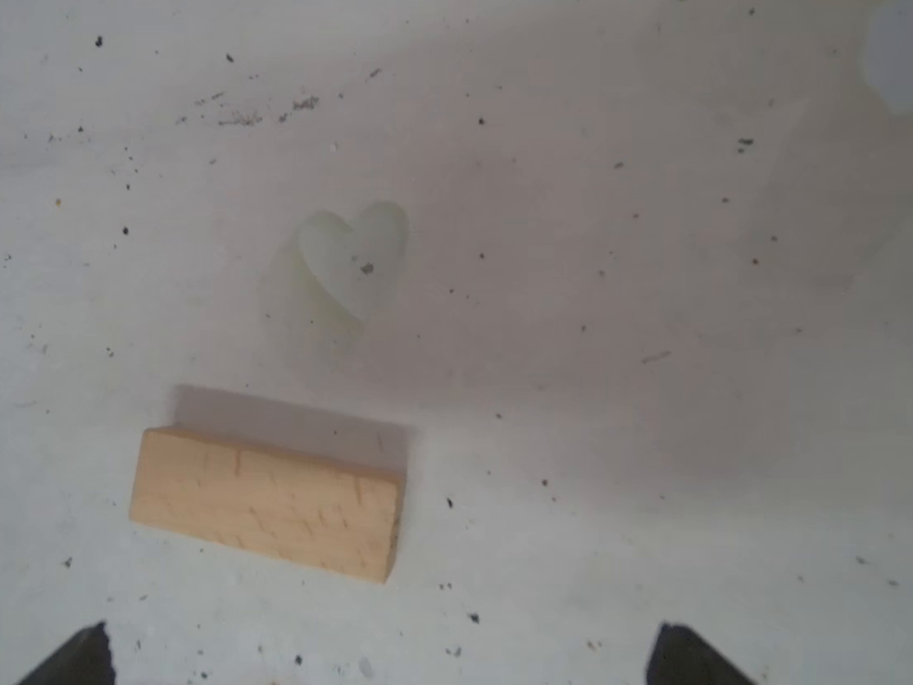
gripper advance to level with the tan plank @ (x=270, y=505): 53 millimetres
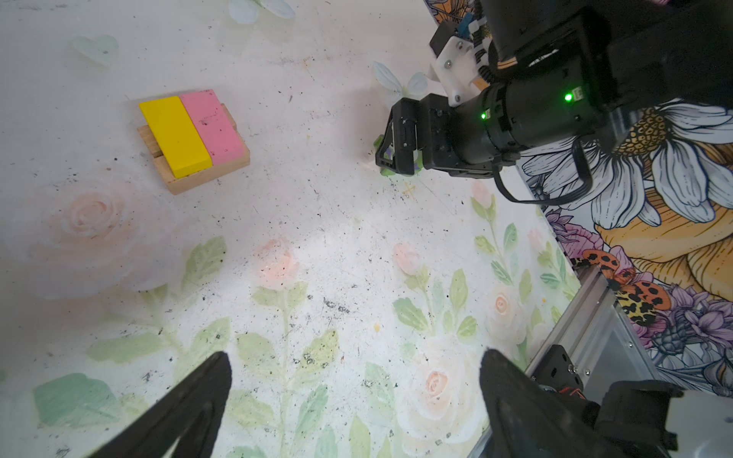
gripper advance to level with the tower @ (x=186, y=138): 163 millimetres
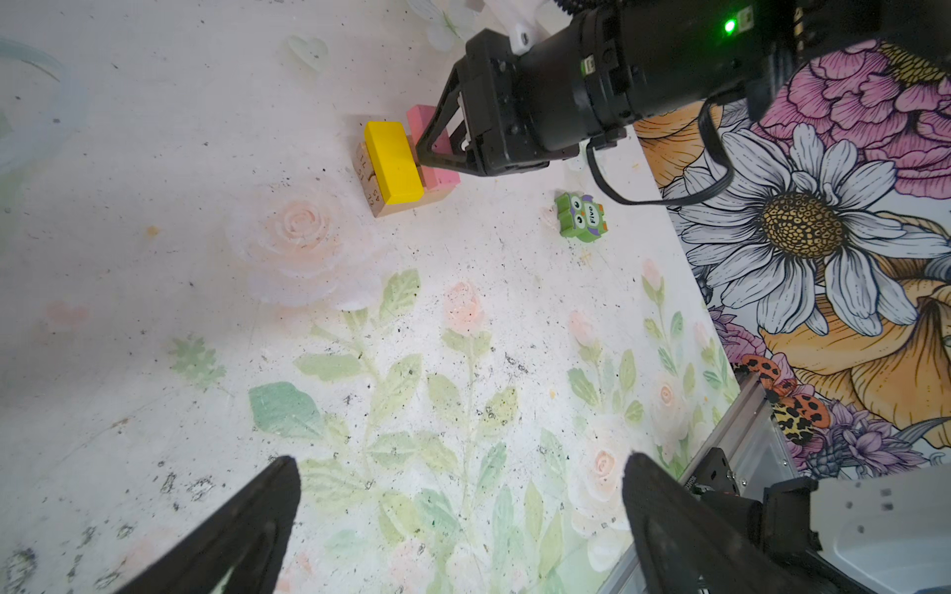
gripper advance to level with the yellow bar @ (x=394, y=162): 217 millimetres
